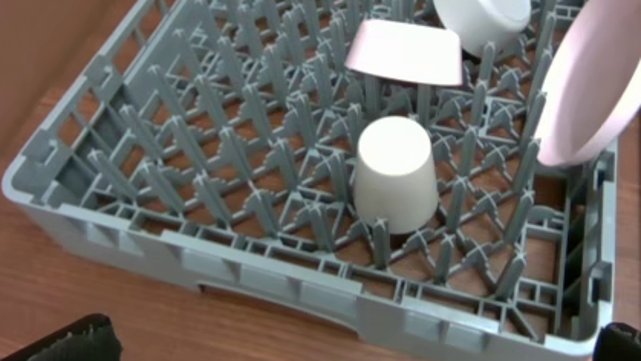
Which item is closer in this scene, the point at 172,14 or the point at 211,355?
the point at 211,355

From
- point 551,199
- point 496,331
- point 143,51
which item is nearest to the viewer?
point 496,331

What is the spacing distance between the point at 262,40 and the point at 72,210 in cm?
31.3

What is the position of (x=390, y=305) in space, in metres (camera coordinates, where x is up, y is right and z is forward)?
(-0.084, 0.048, 0.337)

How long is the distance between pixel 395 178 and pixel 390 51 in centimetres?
13.1

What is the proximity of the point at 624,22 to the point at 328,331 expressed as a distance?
1.201 feet

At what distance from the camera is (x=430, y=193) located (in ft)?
1.35

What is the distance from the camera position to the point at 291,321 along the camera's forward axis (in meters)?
0.44

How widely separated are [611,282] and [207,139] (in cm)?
40.8

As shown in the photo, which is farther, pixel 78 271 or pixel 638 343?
pixel 78 271

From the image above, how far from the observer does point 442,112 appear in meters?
0.51

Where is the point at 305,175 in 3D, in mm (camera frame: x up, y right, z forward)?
(6, -14, 507)

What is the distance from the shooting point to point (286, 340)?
1.424 ft

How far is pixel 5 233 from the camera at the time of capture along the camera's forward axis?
53.4 centimetres

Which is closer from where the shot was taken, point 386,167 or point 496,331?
point 496,331

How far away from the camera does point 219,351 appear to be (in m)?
0.44

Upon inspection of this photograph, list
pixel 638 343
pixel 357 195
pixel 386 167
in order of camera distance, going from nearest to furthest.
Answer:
pixel 638 343, pixel 386 167, pixel 357 195

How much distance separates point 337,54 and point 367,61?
103mm

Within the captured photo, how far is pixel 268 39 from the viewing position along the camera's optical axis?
2.039 ft

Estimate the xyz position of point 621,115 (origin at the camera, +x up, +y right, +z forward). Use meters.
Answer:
(0.047, 0.216, 0.338)

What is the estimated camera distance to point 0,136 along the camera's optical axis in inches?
23.35

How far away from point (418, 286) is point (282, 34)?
33.0 cm

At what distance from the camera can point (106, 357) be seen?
95 mm
